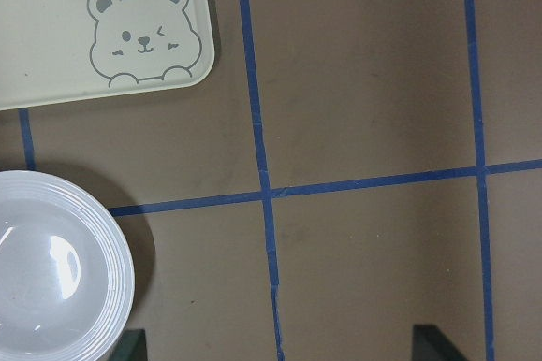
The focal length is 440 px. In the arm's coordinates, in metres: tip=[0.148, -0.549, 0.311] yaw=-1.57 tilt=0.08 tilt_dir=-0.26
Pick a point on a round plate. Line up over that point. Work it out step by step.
Round plate: pixel (122, 283)
Where the gripper would land: (250, 224)
Offset right in the image: about -0.134 m
Offset up in the image: about -0.056 m
Image right, in the arm's axes = (cos(yaw), sin(yaw)) = (cos(-1.57), sin(-1.57)) = (0.001, -1.000)
Image up, in the arm's axes = (-sin(yaw), cos(yaw)) = (1.000, 0.001)
Move = offset right * image right + offset up * image up = -0.134 * (0.001, -1.000) + (-0.056) * (1.000, 0.001) = (-0.056, 0.134) m
Goal = tip + move = (0.148, -0.549) + (-0.056, 0.134) = (0.092, -0.415) m
Length of the move = sqrt((-0.056)^2 + 0.134^2) = 0.145 m
Lined up before the move (within 0.02 m)? 0.145 >= 0.02, so no
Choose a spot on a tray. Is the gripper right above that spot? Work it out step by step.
Tray: pixel (36, 30)
Where the gripper would land: (250, 224)
Offset right in the image: about -0.215 m
Offset up in the image: about 0.206 m
Image right, in the arm's axes = (cos(yaw), sin(yaw)) = (cos(-1.57), sin(-1.57)) = (0.001, -1.000)
Image up, in the arm's axes = (-sin(yaw), cos(yaw)) = (1.000, 0.001)
Move = offset right * image right + offset up * image up = -0.215 * (0.001, -1.000) + 0.206 * (1.000, 0.001) = (0.206, 0.215) m
Goal = tip + move = (0.148, -0.549) + (0.206, 0.215) = (0.354, -0.334) m
Length of the move = sqrt(0.206^2 + 0.215^2) = 0.298 m
Lined up (within 0.02 m)? 0.298 >= 0.02, so no
